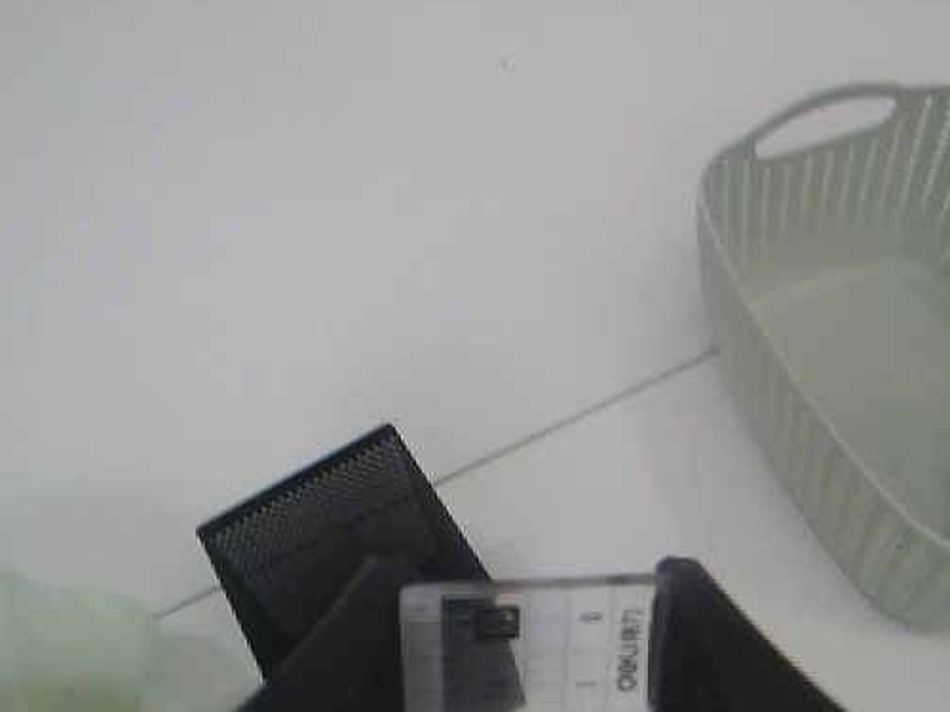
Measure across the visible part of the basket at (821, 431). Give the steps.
Physical size ≈ 22.9 cm
Edge pixels: (910, 88), (910, 623)
Size in pixels = 623 − 88 = 535 px
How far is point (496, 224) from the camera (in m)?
0.509
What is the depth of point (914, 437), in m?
0.413
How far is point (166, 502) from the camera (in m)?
0.428
